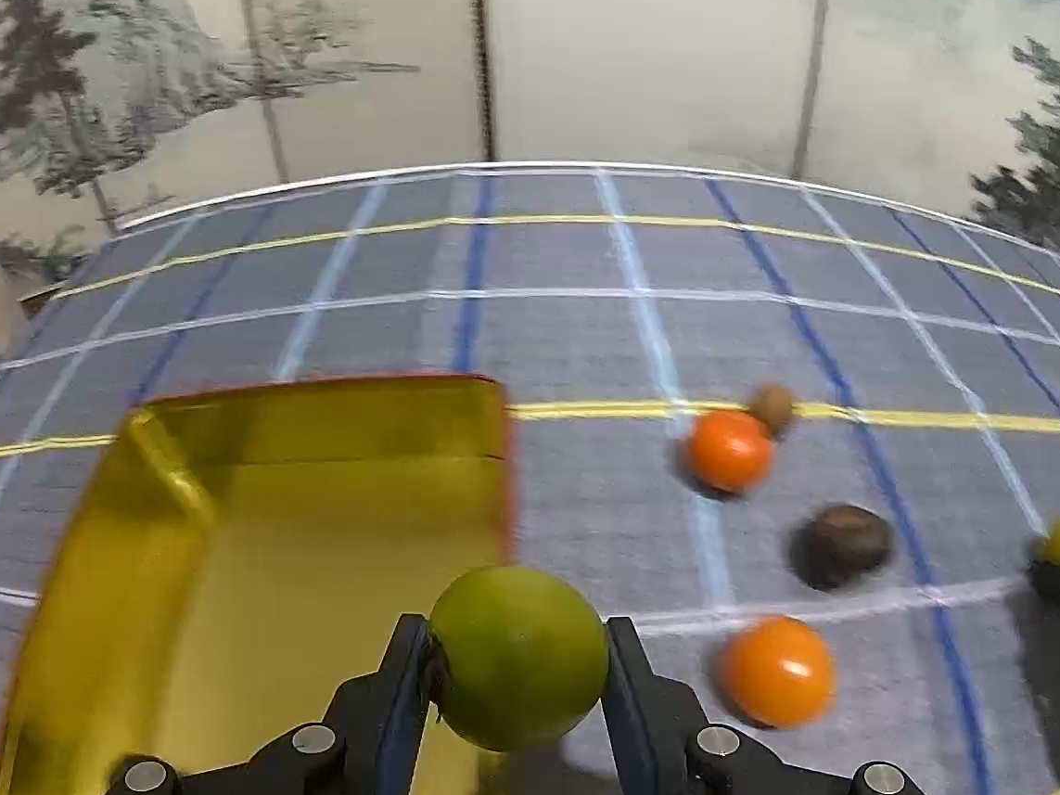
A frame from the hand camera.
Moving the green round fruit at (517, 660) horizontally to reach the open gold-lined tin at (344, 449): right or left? left
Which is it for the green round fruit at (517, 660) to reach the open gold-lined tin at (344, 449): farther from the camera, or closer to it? farther
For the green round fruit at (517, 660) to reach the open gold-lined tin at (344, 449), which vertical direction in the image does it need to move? up
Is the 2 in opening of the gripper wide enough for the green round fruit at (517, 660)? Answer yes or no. yes
